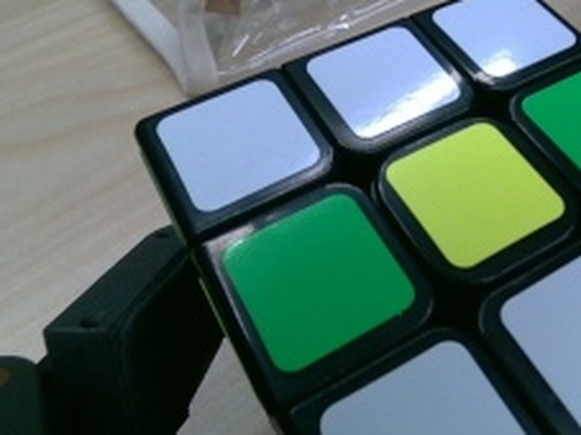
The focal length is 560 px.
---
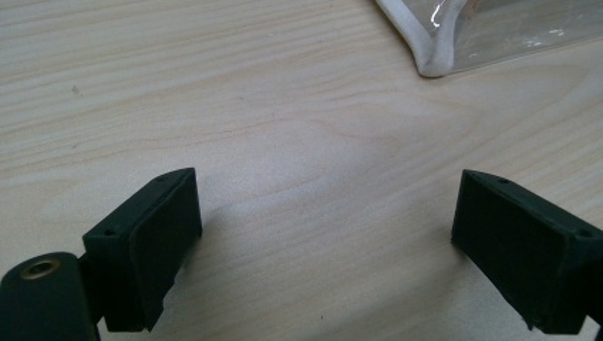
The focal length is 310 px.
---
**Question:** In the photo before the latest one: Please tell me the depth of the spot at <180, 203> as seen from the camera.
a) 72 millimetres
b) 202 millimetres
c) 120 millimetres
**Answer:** a) 72 millimetres

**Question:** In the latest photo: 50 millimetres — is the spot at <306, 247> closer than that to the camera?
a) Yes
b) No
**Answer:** b) No

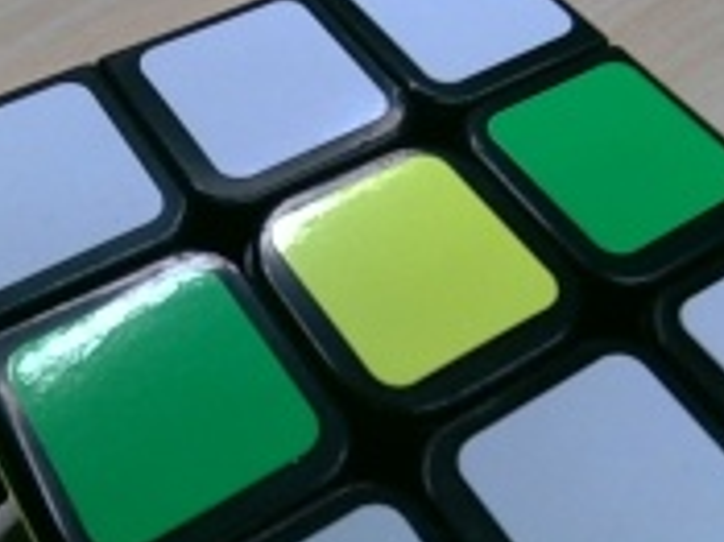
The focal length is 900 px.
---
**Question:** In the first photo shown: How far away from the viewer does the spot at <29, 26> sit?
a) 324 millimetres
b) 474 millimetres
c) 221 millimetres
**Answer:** c) 221 millimetres

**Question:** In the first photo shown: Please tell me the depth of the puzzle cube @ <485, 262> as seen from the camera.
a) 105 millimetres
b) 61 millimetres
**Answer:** b) 61 millimetres

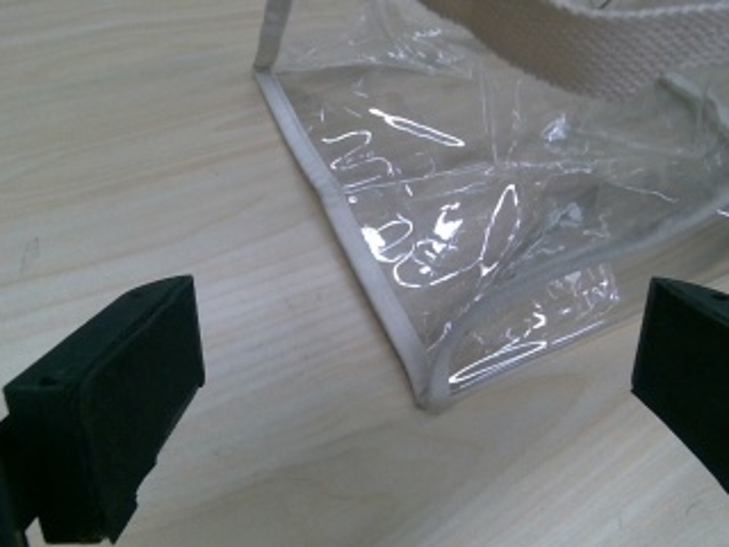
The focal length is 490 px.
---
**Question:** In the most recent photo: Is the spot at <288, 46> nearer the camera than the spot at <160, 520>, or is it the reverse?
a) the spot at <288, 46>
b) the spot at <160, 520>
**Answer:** b) the spot at <160, 520>

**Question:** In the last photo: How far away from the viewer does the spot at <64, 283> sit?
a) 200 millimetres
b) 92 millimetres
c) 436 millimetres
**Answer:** a) 200 millimetres

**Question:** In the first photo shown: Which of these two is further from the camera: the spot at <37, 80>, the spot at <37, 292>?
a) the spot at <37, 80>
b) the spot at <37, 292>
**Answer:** a) the spot at <37, 80>

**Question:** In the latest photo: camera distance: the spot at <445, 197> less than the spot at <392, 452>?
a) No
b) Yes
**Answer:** a) No

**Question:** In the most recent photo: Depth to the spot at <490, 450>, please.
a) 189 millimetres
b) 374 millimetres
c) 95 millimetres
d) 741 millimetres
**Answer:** a) 189 millimetres

